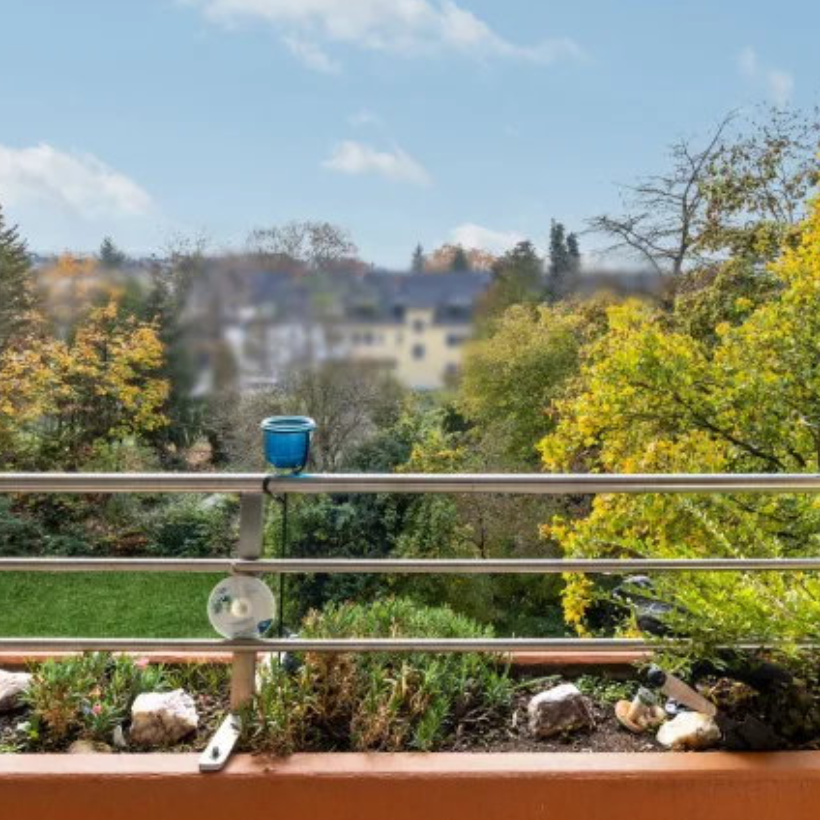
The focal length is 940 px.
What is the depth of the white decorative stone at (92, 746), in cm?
172.9
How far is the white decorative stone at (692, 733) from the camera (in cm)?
171.9
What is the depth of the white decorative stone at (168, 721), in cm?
175.6
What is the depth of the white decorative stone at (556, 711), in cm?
181.6
